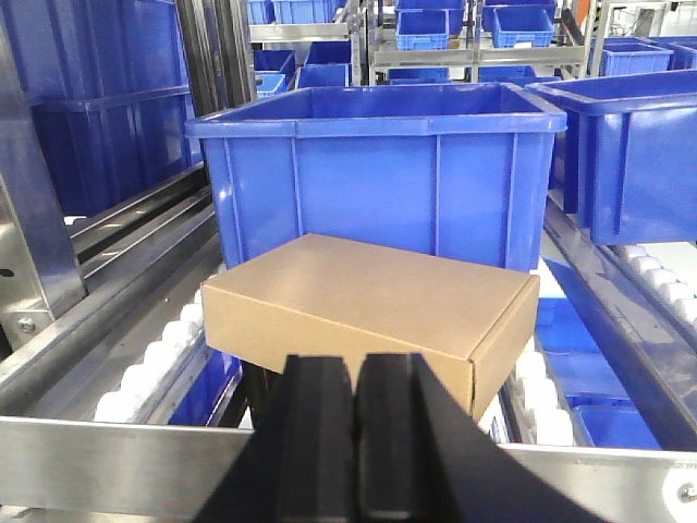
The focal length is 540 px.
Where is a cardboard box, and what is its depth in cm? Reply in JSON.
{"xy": [364, 312], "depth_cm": 38.1}
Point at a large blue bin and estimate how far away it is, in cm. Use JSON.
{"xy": [376, 173], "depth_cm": 49.6}
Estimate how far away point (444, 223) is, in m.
0.501
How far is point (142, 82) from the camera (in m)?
0.887
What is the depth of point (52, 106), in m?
0.760
